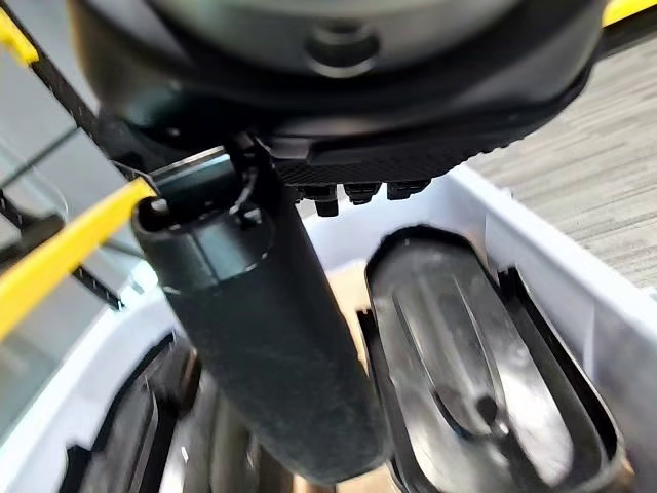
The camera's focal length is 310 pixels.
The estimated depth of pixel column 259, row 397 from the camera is 0.076 m.
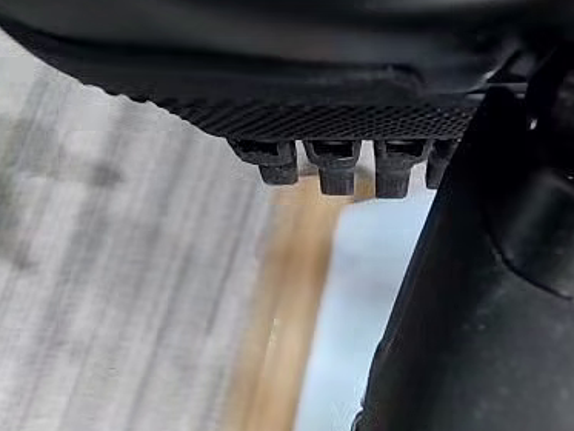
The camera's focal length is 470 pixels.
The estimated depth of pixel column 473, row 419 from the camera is 0.066 m.
